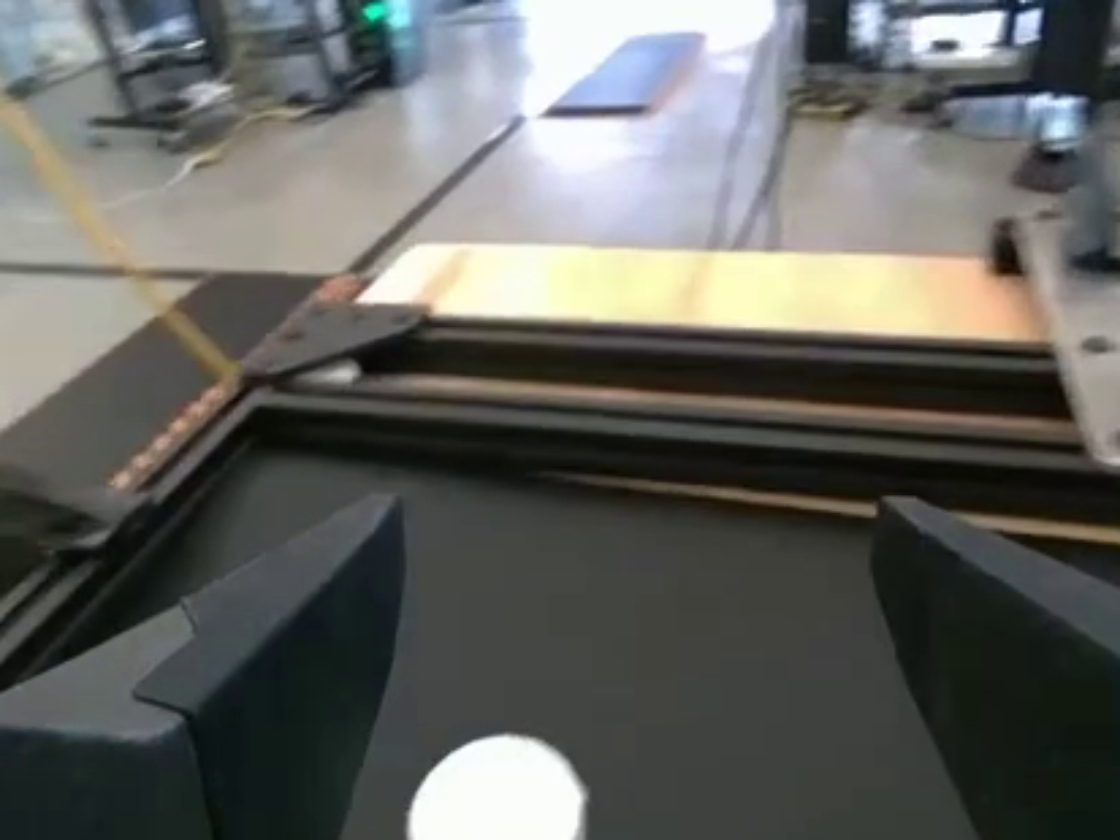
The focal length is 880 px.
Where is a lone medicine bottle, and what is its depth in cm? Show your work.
Position in the image: (497, 808)
Opposite edges: (410, 804), (587, 804)
Apparent size = 587 - 410 = 177 px
Actual size: about 2.6 cm
Distance = focal length * actual size / apparent size = 880 * 2.6 / 177 = 12.9 cm
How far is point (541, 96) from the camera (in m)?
3.749
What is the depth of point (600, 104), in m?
3.431
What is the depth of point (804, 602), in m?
0.228
